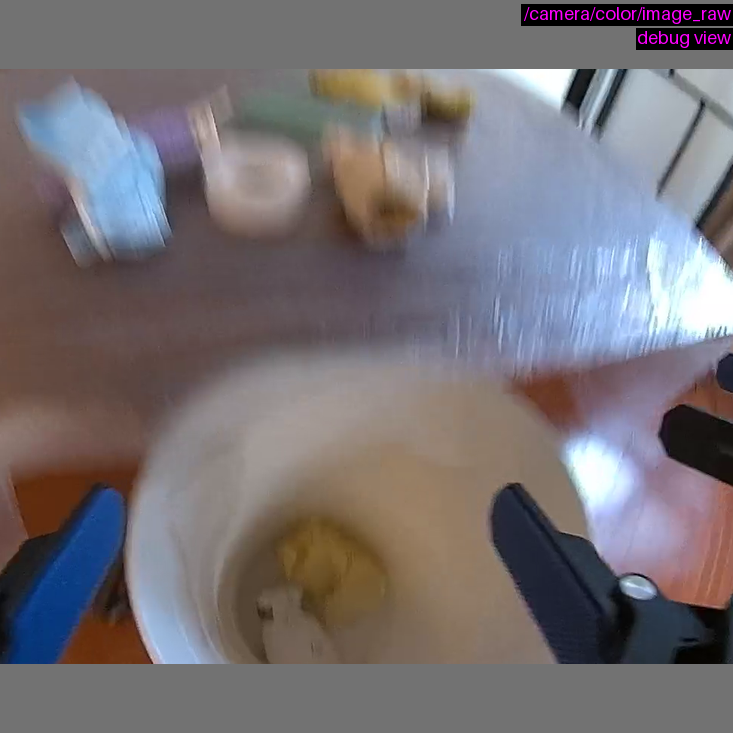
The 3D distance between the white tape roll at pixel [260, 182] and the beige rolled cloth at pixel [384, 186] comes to 6.3 centimeters.
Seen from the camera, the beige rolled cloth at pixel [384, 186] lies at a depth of 22.2 centimeters.
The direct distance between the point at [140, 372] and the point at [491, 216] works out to 20.8 centimeters.
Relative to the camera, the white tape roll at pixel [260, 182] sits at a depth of 19.7 centimeters.
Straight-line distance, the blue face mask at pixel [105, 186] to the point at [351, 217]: 11.5 centimeters.
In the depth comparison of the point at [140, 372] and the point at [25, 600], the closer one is the point at [25, 600].
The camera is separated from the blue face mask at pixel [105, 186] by 14.8 centimeters.
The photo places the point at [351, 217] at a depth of 21.7 centimeters.
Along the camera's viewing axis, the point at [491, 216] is 25.6 centimeters out.
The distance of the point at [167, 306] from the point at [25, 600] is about 12.9 centimeters.
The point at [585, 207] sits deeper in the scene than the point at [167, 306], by 14.0 centimeters.
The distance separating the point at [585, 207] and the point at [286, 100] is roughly 22.6 centimeters.
